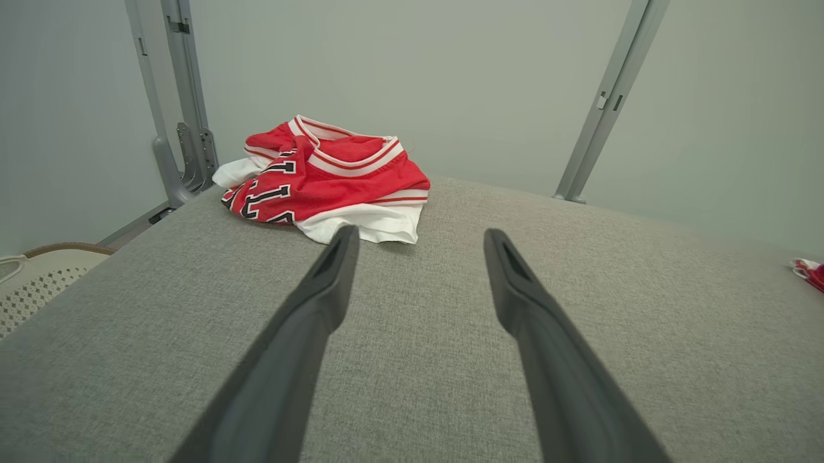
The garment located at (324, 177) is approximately 0.215 m in width.
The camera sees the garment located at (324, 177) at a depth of 0.313 m.
